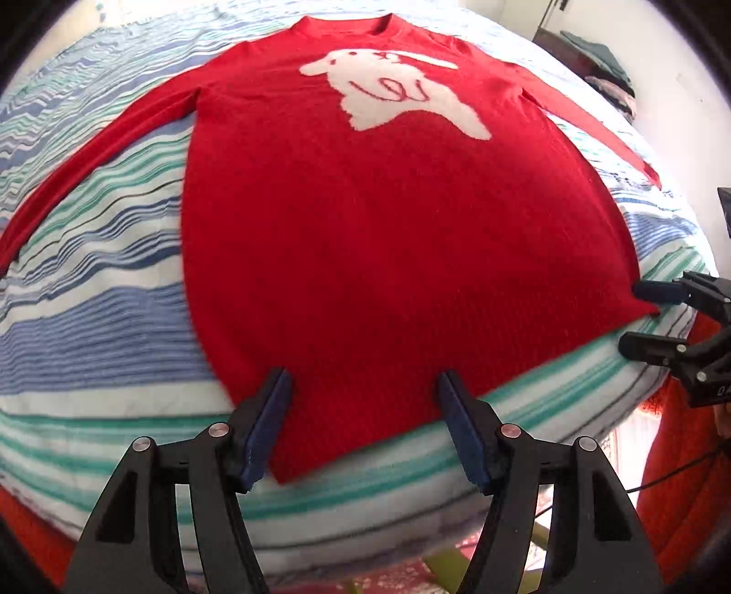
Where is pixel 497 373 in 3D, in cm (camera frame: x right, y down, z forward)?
(6.3, 3.2, 11.8)

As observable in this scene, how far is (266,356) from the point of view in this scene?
0.11m

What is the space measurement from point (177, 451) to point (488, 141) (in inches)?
10.18

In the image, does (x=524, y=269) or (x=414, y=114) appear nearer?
(x=524, y=269)

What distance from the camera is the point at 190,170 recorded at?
14.0cm

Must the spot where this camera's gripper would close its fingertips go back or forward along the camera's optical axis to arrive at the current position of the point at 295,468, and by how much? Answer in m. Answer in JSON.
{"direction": "back", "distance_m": 0.033}

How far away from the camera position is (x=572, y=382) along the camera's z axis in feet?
0.39

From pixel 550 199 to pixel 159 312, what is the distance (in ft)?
0.85

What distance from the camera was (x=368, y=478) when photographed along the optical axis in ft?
0.33

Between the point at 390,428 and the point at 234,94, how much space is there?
0.27 metres

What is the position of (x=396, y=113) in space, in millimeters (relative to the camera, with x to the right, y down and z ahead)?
(25, -142, 176)

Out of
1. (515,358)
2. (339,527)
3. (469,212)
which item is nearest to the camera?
(339,527)

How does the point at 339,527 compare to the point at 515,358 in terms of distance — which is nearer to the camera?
the point at 339,527

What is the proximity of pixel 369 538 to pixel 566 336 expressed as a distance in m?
0.14

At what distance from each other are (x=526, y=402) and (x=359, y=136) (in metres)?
0.18

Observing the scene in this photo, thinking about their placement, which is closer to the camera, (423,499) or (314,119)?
(423,499)

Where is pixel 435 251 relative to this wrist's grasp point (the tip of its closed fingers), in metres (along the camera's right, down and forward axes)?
(0.036, -0.060, 0.004)

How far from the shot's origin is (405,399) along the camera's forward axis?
11.2 centimetres

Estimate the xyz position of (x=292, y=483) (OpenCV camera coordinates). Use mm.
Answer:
(-28, 73, 95)

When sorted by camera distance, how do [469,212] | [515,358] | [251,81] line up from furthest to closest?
[251,81] > [469,212] > [515,358]

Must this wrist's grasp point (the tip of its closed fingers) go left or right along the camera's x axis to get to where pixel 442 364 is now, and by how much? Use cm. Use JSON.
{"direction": "right", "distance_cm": 3.5}

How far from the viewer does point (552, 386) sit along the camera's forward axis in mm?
118

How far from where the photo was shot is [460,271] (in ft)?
0.43

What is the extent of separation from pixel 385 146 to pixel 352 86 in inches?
3.75

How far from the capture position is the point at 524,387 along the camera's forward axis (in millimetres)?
117

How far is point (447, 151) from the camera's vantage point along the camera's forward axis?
0.17 meters

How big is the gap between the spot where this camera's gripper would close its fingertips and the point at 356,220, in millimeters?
76
